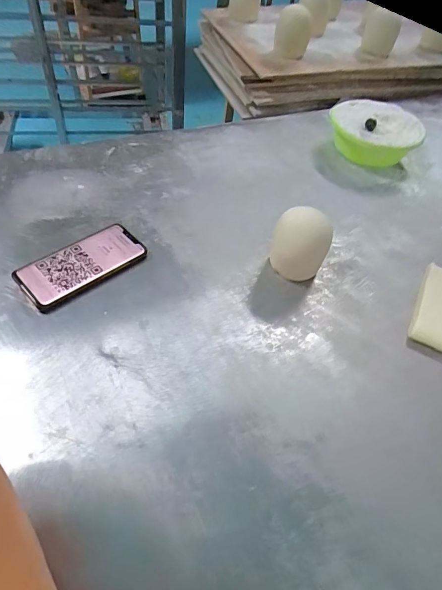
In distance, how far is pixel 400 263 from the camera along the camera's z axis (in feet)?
1.885

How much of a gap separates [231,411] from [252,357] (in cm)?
7.1

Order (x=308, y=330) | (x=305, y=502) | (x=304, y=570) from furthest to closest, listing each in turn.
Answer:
(x=308, y=330)
(x=305, y=502)
(x=304, y=570)

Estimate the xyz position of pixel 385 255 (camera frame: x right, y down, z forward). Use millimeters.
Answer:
(244, -58, 583)

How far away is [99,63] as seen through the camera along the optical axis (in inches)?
75.16

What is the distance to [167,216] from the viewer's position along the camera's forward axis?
0.601 meters

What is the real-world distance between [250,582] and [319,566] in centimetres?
6.0

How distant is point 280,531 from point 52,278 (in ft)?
1.242

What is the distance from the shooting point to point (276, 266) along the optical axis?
537mm

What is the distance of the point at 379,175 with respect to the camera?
725 millimetres

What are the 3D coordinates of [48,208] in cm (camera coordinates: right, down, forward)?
(-25.8, -12.9, 58.9)

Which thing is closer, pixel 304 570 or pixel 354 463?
pixel 304 570

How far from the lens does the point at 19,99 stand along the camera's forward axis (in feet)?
5.725

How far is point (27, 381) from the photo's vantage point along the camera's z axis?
41.1 centimetres

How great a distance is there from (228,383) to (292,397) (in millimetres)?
72

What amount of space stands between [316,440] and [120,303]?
0.906 feet

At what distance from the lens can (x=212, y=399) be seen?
418mm

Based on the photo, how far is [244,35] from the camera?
895 millimetres

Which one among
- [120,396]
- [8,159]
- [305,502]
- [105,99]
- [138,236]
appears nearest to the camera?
[305,502]

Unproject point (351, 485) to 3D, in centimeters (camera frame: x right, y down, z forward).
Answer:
(12.4, 18.0, 37.3)

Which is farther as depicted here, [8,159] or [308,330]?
[8,159]

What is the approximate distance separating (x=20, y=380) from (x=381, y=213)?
1.896 ft

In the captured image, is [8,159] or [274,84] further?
[274,84]
